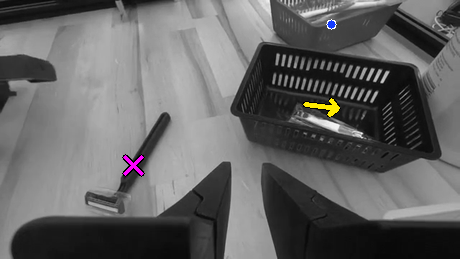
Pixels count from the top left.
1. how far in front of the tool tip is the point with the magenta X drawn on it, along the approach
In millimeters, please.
99
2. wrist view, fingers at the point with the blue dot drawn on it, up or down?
up
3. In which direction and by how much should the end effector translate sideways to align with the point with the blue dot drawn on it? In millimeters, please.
right: 114
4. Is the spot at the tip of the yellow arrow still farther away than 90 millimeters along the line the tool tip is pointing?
yes
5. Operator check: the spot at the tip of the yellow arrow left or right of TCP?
right
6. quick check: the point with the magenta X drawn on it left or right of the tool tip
left
